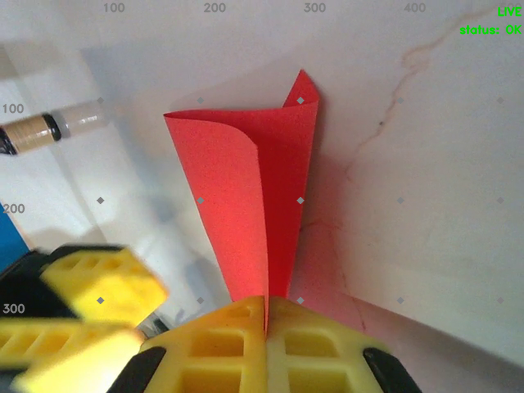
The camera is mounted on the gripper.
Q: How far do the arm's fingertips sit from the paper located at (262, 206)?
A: About 3.1 cm from the paper located at (262, 206).
